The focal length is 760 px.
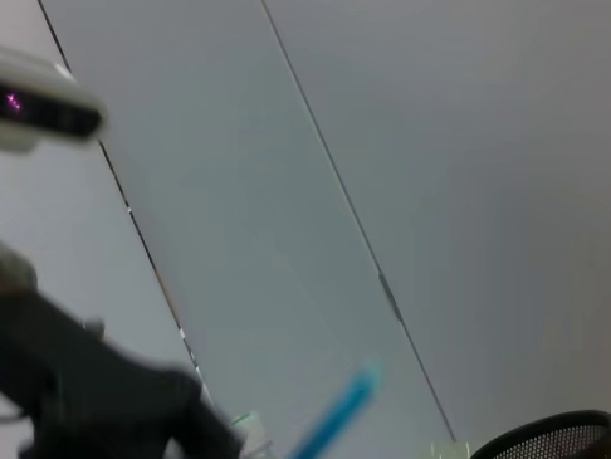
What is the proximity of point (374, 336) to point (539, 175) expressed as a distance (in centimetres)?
25.4

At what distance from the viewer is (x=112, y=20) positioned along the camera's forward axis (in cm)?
92.1

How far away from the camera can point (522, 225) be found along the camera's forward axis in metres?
0.58

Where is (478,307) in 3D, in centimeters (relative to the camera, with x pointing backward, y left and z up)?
(-63.7, -14.4, -6.5)

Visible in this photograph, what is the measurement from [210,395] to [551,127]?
63.2cm

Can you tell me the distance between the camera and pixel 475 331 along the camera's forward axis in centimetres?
64.7

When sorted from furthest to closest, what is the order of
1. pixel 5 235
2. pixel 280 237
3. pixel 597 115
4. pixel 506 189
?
pixel 5 235, pixel 280 237, pixel 506 189, pixel 597 115

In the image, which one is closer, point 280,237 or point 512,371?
point 512,371

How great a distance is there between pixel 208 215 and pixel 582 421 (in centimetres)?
55.2

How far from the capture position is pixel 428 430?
0.72 m

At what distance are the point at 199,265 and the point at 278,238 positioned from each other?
173 mm

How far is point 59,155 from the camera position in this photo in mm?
993

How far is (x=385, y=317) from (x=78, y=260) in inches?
17.48

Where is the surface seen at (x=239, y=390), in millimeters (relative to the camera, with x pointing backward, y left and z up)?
(-959, 84, -204)

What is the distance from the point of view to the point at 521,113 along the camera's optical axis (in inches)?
21.98

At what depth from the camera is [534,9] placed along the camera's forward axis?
0.53m

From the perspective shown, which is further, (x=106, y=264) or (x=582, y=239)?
(x=106, y=264)

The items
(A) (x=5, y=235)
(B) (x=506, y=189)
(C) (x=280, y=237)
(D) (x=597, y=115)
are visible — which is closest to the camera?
(D) (x=597, y=115)

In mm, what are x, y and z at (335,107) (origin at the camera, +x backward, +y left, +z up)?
(-691, -27, 110)

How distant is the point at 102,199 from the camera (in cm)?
101.1

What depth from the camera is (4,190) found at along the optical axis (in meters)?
0.94

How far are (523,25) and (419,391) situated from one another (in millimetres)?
349

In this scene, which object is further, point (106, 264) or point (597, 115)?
point (106, 264)
